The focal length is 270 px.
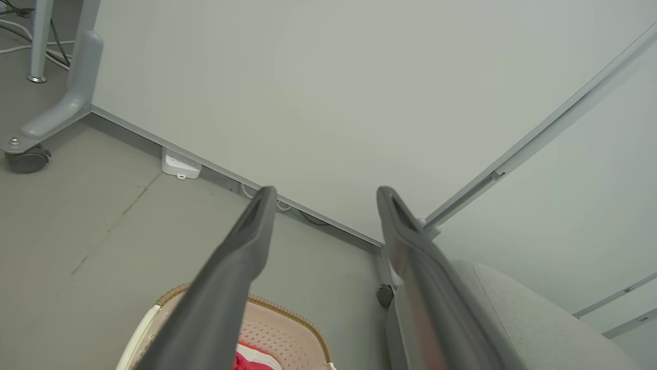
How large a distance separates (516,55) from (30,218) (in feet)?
3.296

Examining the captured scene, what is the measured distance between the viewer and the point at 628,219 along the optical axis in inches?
35.64

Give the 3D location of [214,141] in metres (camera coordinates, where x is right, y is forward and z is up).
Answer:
(-0.283, 0.680, 0.110)

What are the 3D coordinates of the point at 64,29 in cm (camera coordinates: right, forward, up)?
(-84.3, 82.0, 49.5)

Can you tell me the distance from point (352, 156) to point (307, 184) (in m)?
0.152

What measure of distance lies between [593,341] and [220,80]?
111.6cm

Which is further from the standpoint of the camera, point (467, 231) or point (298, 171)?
point (467, 231)

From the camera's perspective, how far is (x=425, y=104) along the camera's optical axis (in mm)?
634

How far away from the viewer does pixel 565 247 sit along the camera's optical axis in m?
0.992

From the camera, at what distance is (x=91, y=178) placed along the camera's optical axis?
581mm

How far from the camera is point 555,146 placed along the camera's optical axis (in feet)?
2.350

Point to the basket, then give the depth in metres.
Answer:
(283, 330), 0.484 metres

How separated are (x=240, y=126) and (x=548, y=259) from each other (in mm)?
1223

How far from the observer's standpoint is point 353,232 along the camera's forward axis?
2.964 ft

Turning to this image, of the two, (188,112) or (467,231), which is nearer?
(188,112)

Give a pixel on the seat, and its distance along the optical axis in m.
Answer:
(537, 328), 0.515 m

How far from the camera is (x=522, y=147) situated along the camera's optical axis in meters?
0.716

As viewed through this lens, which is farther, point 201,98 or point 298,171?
point 298,171

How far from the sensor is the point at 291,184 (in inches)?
30.36
